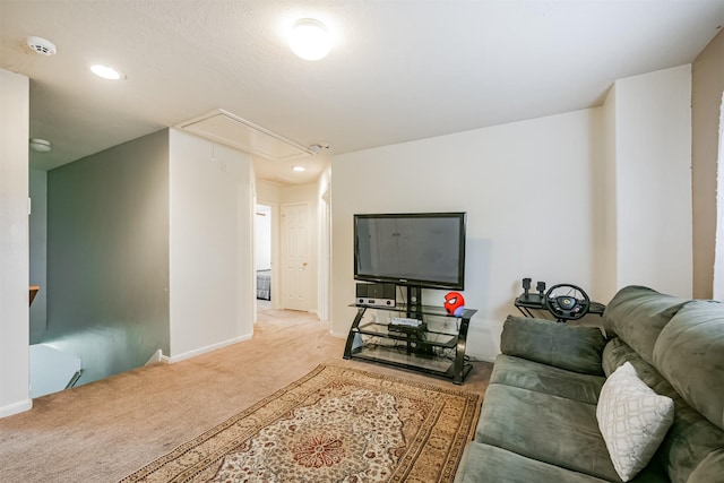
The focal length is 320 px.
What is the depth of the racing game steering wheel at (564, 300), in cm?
247.1
